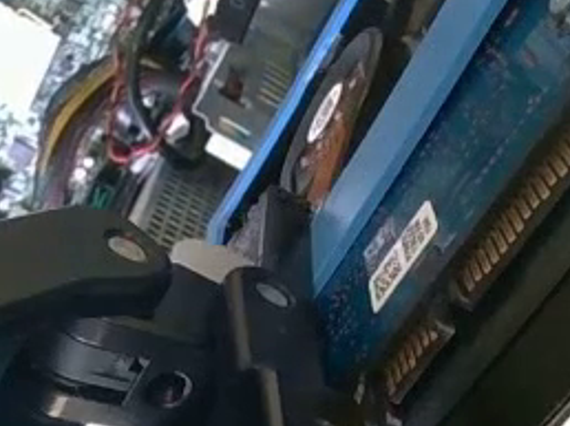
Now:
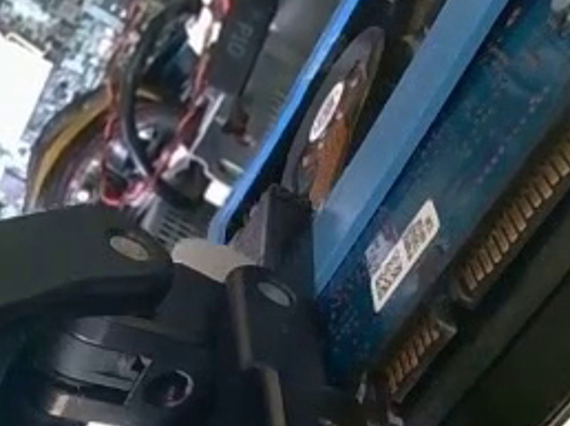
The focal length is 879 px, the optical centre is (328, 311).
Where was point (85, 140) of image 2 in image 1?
[91, 107]
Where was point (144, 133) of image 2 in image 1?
[147, 100]
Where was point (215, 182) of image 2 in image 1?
[215, 135]
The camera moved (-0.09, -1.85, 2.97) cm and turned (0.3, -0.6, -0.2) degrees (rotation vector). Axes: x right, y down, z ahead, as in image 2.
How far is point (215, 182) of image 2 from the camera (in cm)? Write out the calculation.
Match in image 1: (215, 135)
Lens distortion: small
Corrected for the turn = (215, 135) rotated by (-0.3, 0.6, 0.2) degrees = (225, 140)
Shift in y = 140 − 182 = -42 px
Pixels from centre = 140 − 311 = -171 px
Depth = (focal length × move down − pixels from centre × move ahead) ÷ shift = (879 × (-1.85) − (-171) × 2.97) ÷ (-42) = (-1626.15 − (-507.87)) ÷ (-42) = -1118.28 ÷ (-42) = 26.6 cm
